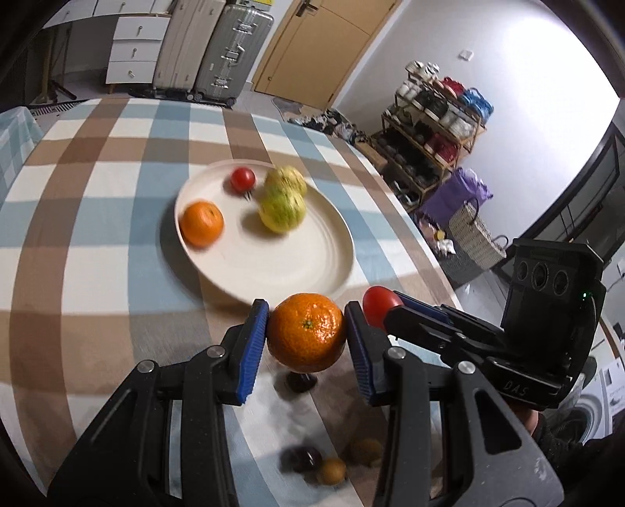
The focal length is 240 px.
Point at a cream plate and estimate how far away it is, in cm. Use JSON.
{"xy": [273, 261], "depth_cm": 24.4}
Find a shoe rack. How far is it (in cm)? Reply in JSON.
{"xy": [436, 116], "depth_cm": 126.2}
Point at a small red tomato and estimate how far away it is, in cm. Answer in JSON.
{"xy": [241, 178], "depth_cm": 26.5}
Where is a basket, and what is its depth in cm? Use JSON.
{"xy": [475, 237], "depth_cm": 92.9}
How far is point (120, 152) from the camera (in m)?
0.229
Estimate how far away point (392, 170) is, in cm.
166.6
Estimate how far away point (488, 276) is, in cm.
186.4
